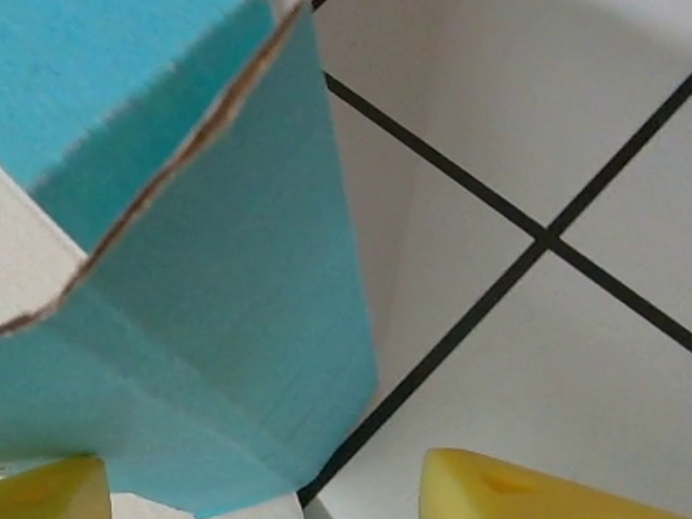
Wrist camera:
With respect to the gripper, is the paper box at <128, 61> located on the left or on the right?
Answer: Left, as far as I can tell.
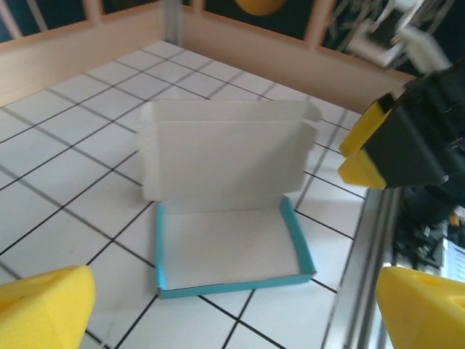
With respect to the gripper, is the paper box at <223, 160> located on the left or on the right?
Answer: Left, as far as I can tell.
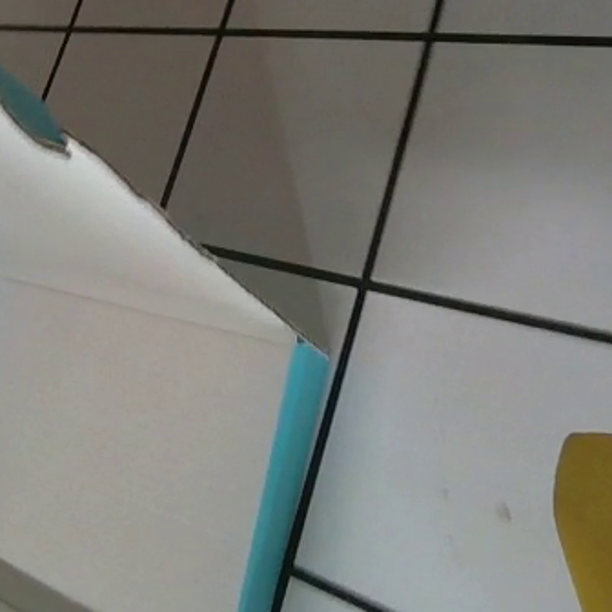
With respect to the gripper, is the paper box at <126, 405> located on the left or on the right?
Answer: Left, as far as I can tell.
